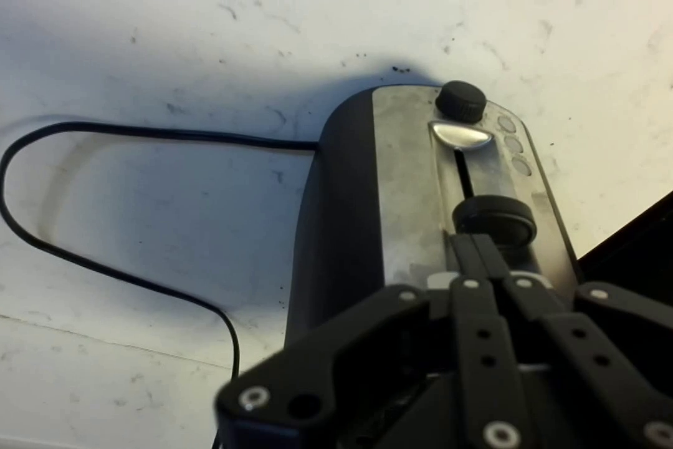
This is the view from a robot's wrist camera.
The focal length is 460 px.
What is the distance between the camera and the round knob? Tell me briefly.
About 25.2 centimeters from the camera.
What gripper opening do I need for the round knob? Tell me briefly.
roughly 2.7 centimeters
